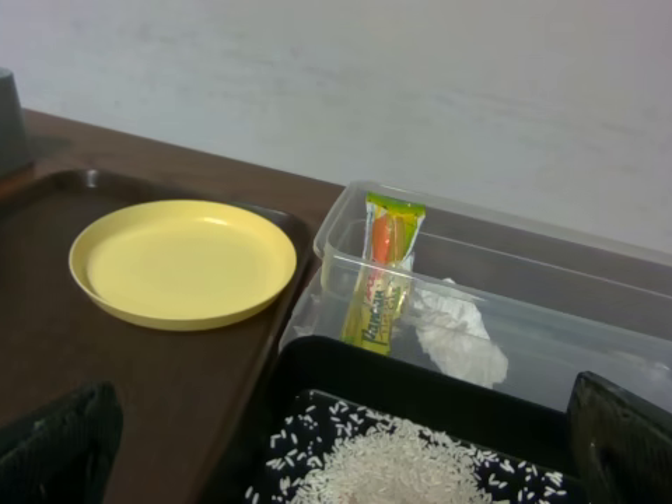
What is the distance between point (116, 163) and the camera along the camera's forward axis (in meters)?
0.564

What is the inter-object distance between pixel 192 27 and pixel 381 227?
0.404 m

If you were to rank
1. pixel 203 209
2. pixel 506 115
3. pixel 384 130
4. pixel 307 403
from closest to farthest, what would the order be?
pixel 307 403
pixel 203 209
pixel 506 115
pixel 384 130

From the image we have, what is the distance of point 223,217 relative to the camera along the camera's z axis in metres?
0.462

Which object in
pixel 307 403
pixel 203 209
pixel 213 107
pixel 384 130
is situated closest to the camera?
pixel 307 403

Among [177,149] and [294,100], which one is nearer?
[294,100]

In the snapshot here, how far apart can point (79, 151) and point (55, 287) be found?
11.42 inches

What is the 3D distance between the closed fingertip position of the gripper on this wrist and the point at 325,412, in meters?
0.208

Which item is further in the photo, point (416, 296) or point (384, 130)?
point (384, 130)

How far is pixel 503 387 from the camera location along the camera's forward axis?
1.061 feet

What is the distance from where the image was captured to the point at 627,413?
7.6 cm

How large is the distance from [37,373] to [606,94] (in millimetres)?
589

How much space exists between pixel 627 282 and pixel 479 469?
0.709 ft

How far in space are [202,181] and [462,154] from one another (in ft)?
1.062

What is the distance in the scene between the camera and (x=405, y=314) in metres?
0.322

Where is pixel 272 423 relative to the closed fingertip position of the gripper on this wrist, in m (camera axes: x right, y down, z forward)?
(-0.038, 0.069, 0.178)

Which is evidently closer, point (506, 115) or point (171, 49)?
point (506, 115)

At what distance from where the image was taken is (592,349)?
1.095 feet

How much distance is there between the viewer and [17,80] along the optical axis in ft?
2.155

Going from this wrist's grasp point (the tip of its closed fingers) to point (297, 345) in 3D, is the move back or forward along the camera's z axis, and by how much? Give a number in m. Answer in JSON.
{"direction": "forward", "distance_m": 0.194}

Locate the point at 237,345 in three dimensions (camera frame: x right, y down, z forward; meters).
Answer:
(-0.072, 0.068, 0.333)

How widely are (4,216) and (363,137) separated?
0.397 meters

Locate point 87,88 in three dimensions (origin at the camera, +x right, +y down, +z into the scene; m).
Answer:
(-0.353, -0.232, 0.638)

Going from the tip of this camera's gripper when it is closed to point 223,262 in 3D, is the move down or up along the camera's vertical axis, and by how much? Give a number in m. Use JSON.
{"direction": "up", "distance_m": 0.025}

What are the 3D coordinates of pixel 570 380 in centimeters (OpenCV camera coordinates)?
(17.5, 9.6, 33.9)

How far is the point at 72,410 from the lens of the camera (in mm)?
79

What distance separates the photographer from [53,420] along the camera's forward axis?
0.075 m
